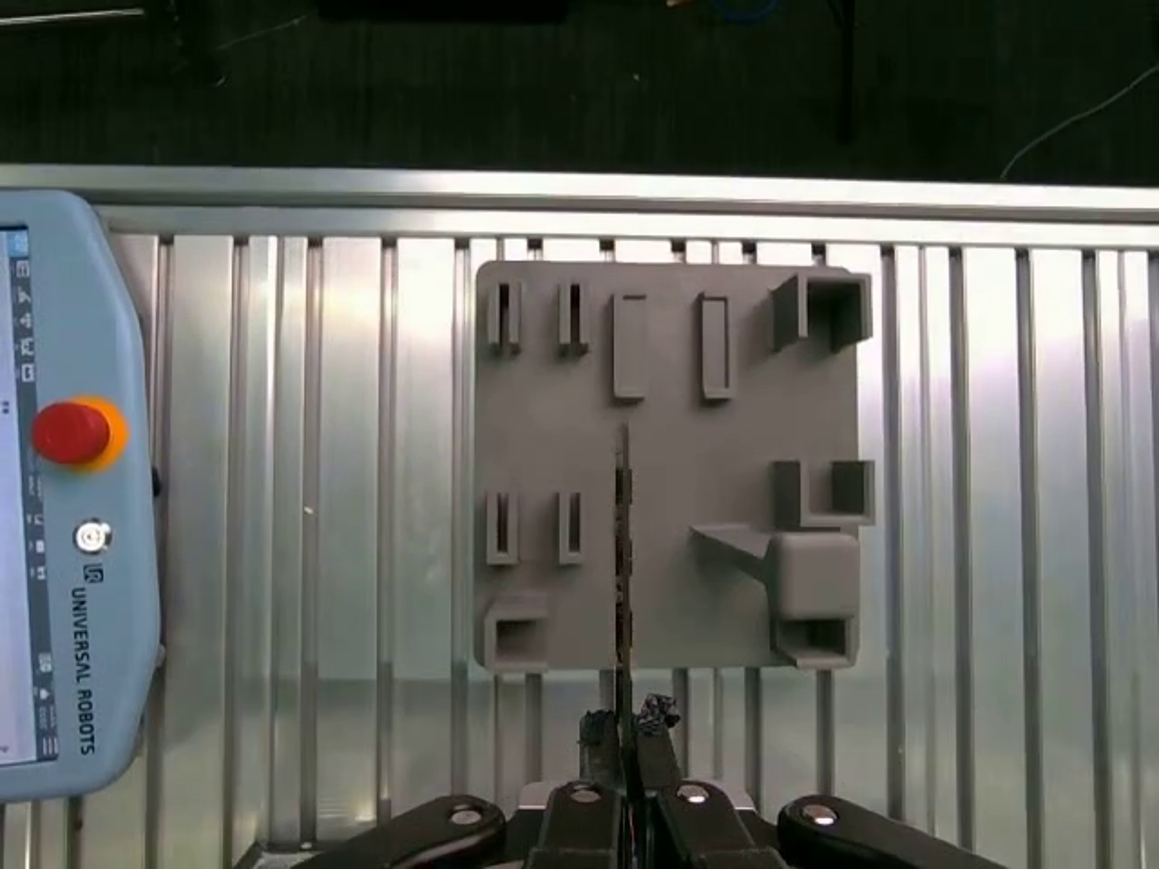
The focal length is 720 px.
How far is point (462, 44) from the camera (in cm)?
120.8
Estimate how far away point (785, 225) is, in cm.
39.9
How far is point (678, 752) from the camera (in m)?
0.386
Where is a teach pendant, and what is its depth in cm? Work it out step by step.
Pixel: (73, 491)
Edges: (80, 198), (80, 793)
Size in pixels = 793 − 198 = 595 px
Real size ≈ 28.9 cm
Depth = focal length × real size ÷ size in pixels = 720 × 28.9 ÷ 595 = 35.0 cm
